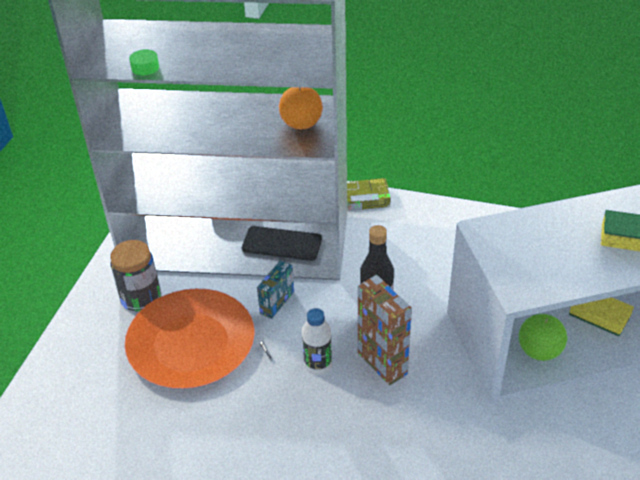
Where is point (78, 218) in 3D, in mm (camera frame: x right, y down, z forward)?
(-838, -75, 3038)

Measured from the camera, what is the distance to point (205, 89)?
359.1 cm

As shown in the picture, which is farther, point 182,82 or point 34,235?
point 34,235

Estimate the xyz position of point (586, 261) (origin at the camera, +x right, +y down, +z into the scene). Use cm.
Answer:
(42.4, 3.4, 139.4)

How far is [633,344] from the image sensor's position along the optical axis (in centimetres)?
153.9

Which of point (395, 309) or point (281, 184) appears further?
point (281, 184)

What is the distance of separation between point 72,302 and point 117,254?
0.16 metres

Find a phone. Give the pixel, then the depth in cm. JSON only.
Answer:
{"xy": [282, 243], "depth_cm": 175.1}

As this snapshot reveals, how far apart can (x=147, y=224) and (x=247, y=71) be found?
52.2 centimetres

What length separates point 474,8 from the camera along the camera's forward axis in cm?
400.3

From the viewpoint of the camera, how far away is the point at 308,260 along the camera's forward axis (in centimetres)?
172.3

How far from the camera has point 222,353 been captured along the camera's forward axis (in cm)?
156.4

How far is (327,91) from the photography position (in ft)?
11.66

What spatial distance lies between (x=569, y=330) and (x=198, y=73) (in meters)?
0.79

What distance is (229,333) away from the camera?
1.59m

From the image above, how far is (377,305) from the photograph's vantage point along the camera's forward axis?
140.9cm

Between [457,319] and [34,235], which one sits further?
[34,235]

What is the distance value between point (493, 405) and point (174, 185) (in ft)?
2.35
